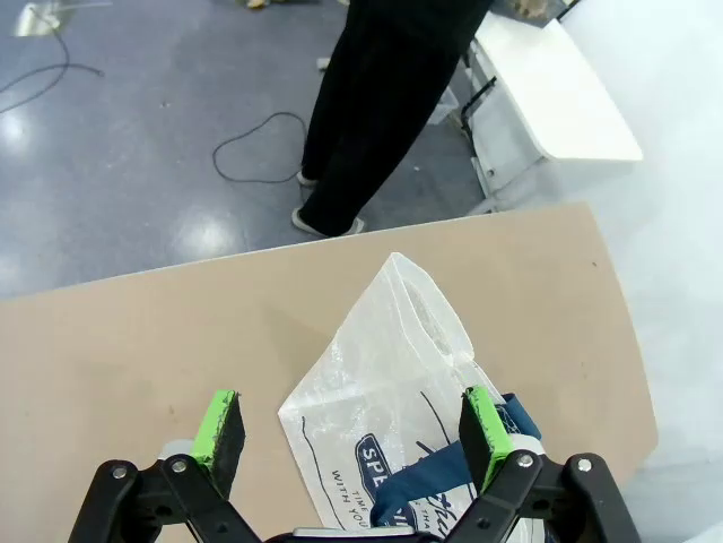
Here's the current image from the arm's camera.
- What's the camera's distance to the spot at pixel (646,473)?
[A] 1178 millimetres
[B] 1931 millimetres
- A
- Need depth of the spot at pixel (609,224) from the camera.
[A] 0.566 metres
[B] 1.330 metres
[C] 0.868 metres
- B
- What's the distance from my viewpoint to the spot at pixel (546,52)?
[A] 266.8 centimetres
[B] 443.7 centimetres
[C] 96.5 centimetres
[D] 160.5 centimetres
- C
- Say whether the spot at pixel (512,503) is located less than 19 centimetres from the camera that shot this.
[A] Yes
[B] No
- A
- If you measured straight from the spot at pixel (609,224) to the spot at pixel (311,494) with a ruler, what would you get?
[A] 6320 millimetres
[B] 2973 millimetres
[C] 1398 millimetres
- C
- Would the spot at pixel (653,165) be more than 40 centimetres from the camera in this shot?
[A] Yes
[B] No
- A
